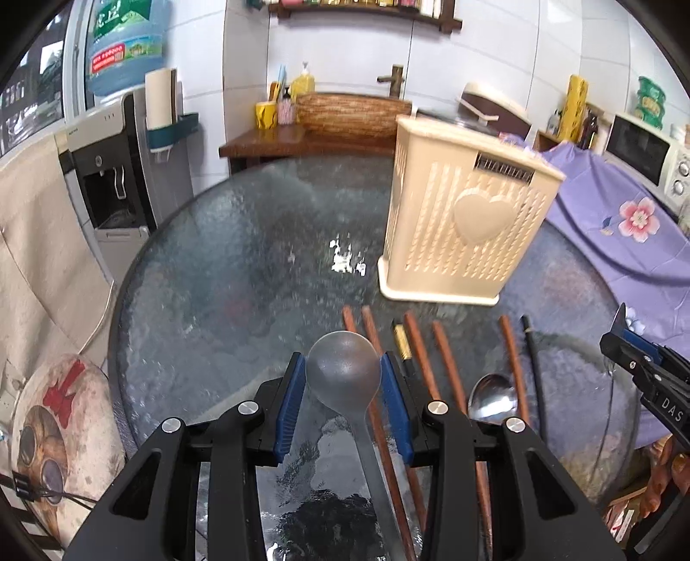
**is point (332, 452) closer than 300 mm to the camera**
Yes

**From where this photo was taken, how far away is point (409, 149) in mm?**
155 mm

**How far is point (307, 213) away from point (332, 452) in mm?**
302 mm

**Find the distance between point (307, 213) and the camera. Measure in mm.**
359 mm

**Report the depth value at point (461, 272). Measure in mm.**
225 mm

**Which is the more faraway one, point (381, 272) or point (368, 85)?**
Point (368, 85)

